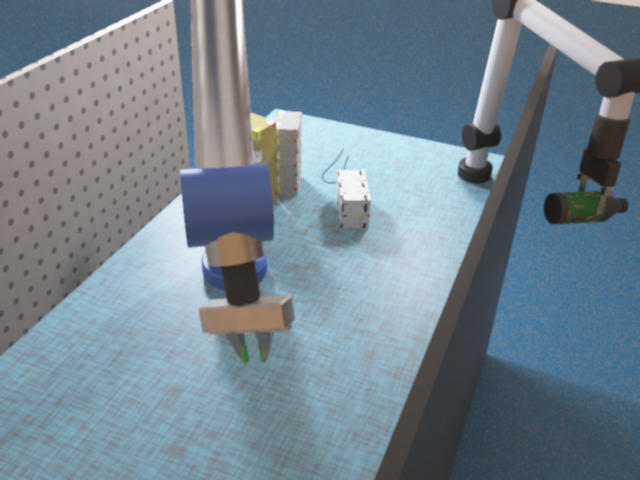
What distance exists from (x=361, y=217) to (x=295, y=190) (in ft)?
0.647

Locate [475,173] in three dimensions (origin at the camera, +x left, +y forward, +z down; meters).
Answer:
(-0.378, 1.641, -0.162)

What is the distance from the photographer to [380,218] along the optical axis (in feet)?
5.013

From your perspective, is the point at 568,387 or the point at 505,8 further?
the point at 568,387

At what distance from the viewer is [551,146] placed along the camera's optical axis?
336.5 centimetres

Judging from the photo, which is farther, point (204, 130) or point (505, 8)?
point (505, 8)

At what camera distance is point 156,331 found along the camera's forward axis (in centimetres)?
121.7

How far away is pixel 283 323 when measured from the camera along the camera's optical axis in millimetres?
846

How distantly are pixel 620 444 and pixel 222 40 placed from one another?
163.6 cm

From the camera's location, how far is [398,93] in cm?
384.4

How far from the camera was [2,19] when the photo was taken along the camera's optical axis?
4.705 metres

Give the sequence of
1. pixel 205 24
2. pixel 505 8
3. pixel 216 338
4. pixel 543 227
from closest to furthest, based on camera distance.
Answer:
1. pixel 205 24
2. pixel 216 338
3. pixel 505 8
4. pixel 543 227

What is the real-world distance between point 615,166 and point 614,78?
0.524 feet

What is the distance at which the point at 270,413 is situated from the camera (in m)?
1.073

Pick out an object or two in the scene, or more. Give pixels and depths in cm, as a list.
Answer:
- box [353, 199]: 145.4 cm

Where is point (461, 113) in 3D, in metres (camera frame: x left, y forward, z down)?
(-0.765, 3.650, -0.684)

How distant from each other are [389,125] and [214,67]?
2681 millimetres

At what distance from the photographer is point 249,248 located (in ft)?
2.739
